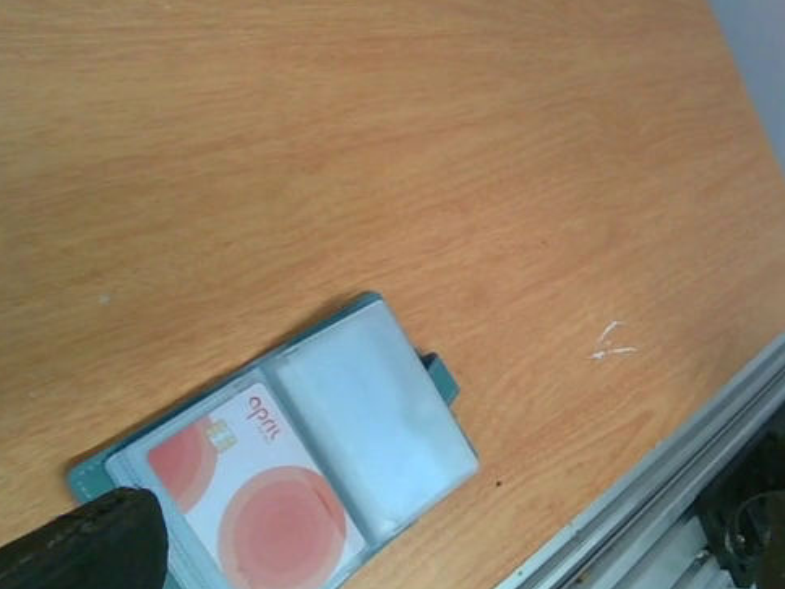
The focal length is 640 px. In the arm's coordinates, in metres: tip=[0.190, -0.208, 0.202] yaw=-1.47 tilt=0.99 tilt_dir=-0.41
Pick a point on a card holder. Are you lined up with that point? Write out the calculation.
Card holder: pixel (291, 485)
Going straight down, the gripper lands at: (155, 532)
Offset right in the image ≈ 0.047 m
Offset up in the image ≈ 0.019 m
Image right, in the arm's axes = (cos(yaw), sin(yaw)) = (cos(-1.47), sin(-1.47)) = (0.101, -0.995)
Image up, in the arm's axes = (-sin(yaw), cos(yaw)) = (0.995, 0.101)
Move = offset right × image right + offset up × image up = 0.047 × (0.101, -0.995) + 0.019 × (0.995, 0.101) = (0.024, -0.045) m
Target = tip + move = (0.190, -0.208) + (0.024, -0.045) = (0.214, -0.253) m
Distance to move = √(0.024² + (-0.045)²) = 0.051 m
Lined up (within 0.02 m)? 0.051 ≥ 0.02, so no
